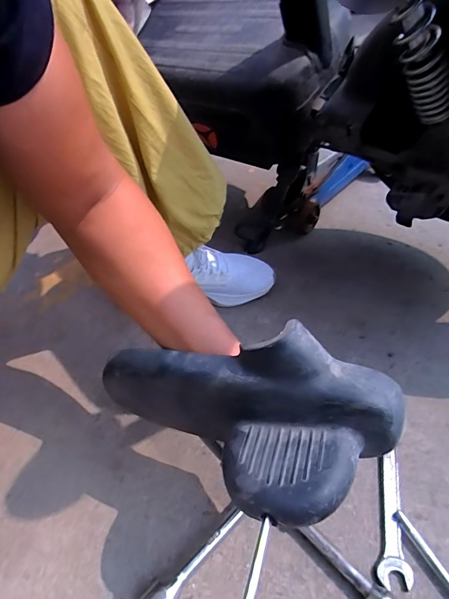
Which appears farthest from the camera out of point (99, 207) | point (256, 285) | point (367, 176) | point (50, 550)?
point (367, 176)

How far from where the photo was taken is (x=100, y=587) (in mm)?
399

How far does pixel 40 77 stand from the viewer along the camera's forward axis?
0.223 metres

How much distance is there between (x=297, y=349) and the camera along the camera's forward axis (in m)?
0.301

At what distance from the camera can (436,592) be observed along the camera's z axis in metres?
0.385

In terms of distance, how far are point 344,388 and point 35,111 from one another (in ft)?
0.927

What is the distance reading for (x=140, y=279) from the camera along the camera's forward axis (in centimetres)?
35.2

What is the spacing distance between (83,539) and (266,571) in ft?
0.674

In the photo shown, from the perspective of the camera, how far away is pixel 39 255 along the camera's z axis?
2.504ft

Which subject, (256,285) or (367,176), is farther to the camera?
(367,176)

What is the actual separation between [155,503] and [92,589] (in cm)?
10.0

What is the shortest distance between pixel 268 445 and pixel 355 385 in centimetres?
8.3

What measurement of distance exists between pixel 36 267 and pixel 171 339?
0.492 m

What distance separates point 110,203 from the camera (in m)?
0.343

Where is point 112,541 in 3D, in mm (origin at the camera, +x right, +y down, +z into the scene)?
(-126, 271, 430)

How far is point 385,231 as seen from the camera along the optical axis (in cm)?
78.3

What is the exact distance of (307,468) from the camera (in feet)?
0.919

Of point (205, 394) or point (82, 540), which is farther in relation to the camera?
point (82, 540)

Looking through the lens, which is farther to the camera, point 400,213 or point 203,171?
point 400,213

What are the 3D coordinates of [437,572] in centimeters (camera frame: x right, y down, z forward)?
(21.8, 27.9, 39.2)

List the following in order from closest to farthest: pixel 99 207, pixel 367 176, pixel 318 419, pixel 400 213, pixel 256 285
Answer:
1. pixel 318 419
2. pixel 99 207
3. pixel 400 213
4. pixel 256 285
5. pixel 367 176

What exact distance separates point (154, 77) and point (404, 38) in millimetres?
270

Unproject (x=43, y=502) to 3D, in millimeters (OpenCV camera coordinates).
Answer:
(-217, 243, 460)
